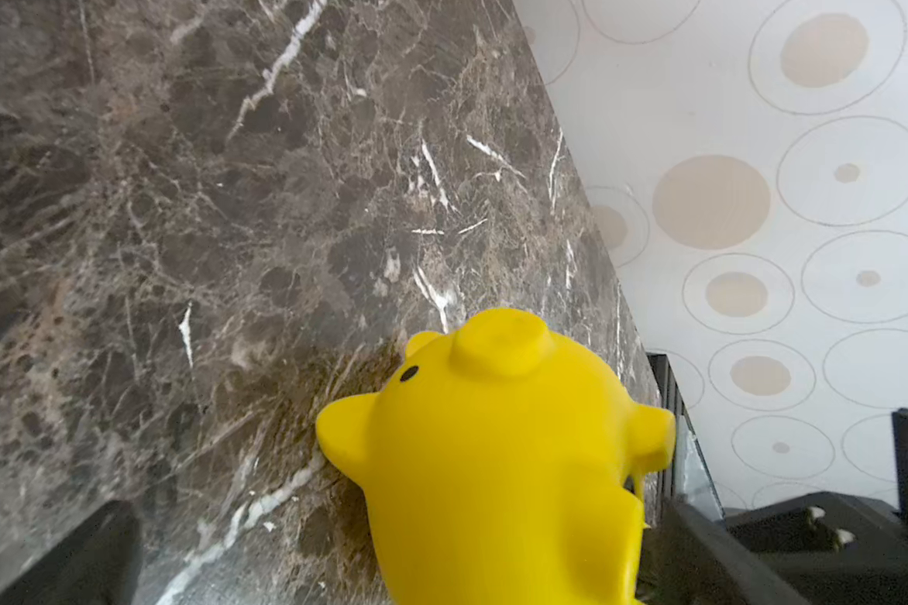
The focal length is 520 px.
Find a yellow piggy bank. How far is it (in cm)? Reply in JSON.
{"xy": [493, 451], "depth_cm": 15.1}
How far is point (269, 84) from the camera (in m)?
0.21
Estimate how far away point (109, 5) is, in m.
0.17
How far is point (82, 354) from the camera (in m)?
0.14
